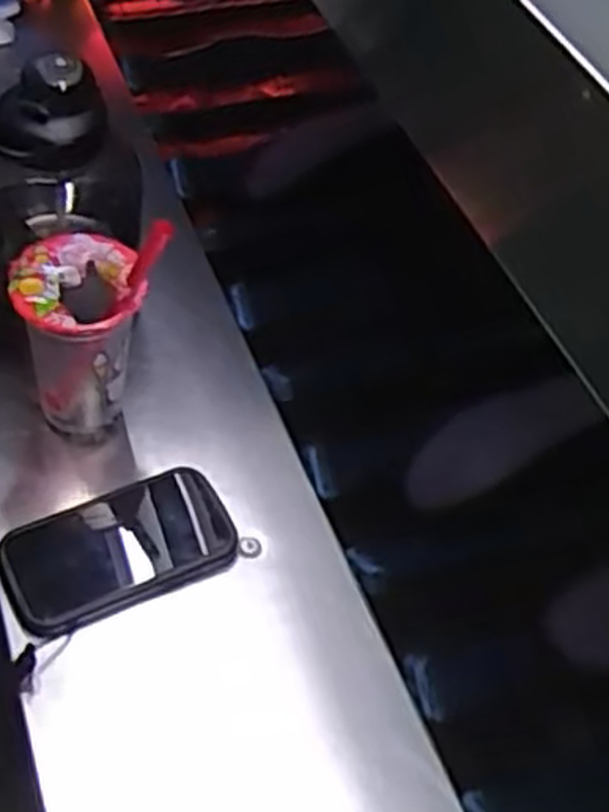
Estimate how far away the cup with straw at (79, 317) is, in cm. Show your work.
Opposite edges: (155, 219), (93, 440)
Physical size ≈ 15.9 cm
Apparent size = sqrt((155 - 93)^2 + (440 - 219)^2) = 230 px
Focal length ≈ 1020 px
Depth = focal length * physical size / apparent size = 1020 * 15.9 / 230 = 70.5 cm
